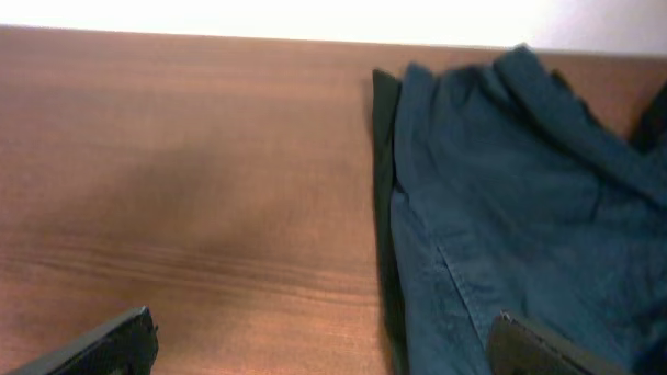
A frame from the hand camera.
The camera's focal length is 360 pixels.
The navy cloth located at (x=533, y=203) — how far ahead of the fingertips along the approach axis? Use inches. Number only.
9.8
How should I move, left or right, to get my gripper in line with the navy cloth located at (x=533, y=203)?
right
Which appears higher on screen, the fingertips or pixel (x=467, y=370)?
the fingertips
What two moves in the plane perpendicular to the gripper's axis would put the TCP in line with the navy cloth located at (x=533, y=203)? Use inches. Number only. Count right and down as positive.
[8.3, 3.2]
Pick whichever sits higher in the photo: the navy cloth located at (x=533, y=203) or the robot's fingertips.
the navy cloth located at (x=533, y=203)
